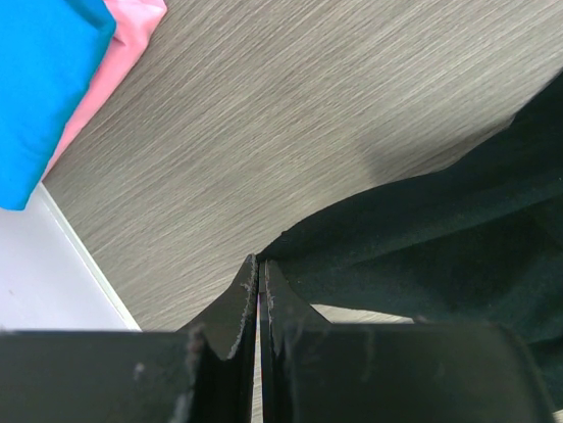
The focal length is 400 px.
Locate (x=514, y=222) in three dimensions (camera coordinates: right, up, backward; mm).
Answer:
(163, -7, -283)

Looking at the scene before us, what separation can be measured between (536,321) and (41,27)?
40.4 centimetres

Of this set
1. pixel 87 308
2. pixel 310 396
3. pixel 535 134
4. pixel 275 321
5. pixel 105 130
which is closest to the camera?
pixel 310 396

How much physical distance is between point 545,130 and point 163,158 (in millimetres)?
304

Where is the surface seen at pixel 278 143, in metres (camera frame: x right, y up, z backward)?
(-0.002, 0.057, -0.339)

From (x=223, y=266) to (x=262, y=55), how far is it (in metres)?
0.193

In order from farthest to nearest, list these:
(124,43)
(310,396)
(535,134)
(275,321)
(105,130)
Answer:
(105,130) > (124,43) > (535,134) > (275,321) > (310,396)

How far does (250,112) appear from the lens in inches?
13.34

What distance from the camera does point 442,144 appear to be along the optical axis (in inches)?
12.06

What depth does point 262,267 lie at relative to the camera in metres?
0.135

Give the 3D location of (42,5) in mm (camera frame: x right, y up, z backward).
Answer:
(-154, 132, -252)

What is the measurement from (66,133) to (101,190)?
6.5 centimetres

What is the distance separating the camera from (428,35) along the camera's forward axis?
0.290m

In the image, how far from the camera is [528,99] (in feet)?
0.933

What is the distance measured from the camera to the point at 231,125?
1.136 ft

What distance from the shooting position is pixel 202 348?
36 millimetres

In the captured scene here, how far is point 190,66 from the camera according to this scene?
34.2 centimetres

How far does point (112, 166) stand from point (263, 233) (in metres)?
0.165

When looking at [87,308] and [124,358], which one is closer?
[124,358]

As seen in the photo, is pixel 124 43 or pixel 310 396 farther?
pixel 124 43

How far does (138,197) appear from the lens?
39.0cm

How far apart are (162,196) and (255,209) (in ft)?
0.310

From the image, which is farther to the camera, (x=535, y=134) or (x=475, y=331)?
(x=535, y=134)
